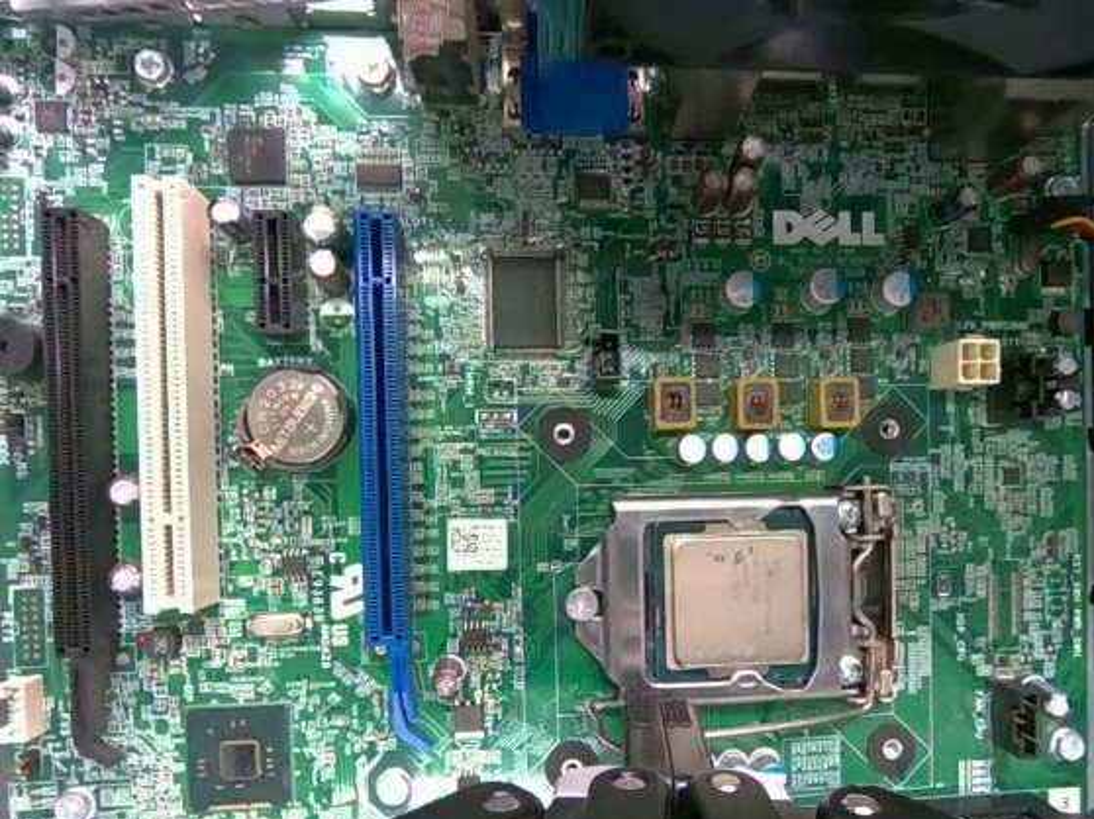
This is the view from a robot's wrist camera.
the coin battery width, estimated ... 1 inch.
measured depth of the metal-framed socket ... 7 inches.
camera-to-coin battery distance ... 6 inches.
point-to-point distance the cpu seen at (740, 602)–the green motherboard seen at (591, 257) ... 3 inches.
